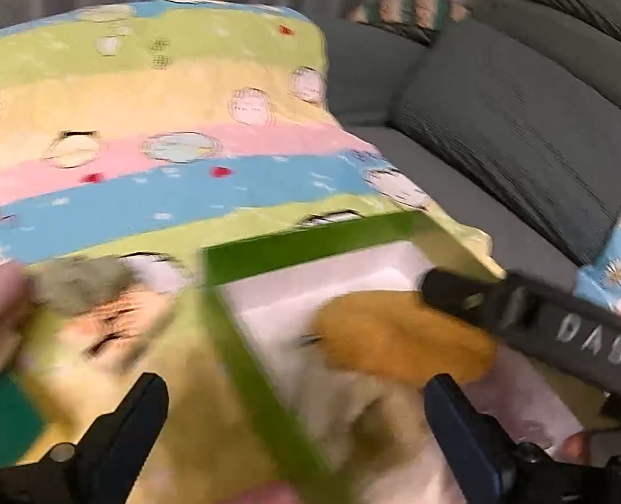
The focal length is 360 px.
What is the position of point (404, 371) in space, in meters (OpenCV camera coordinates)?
(0.048, 0.060, 0.173)

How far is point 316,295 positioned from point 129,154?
32.0 centimetres

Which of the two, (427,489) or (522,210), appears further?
(522,210)

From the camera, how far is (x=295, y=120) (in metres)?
0.622

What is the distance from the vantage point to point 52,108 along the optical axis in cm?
39.9

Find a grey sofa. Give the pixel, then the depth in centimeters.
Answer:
(535, 112), 58.5 centimeters

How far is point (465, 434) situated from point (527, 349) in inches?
1.41

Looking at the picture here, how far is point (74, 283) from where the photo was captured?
19.1 cm

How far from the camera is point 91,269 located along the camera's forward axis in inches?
8.10

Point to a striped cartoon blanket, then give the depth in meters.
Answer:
[92, 130], 0.448 meters

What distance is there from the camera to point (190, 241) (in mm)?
326

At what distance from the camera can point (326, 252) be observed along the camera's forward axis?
28.1 centimetres

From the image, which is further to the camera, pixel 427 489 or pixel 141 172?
pixel 141 172

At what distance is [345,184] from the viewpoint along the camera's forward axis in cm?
46.9

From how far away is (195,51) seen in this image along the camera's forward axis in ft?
1.647

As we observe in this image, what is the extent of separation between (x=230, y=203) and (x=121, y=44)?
0.349 m

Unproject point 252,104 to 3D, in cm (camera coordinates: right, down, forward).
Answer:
(-9.6, -25.4, 57.8)

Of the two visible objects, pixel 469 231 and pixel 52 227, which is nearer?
pixel 52 227

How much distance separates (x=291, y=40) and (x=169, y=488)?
2.227ft
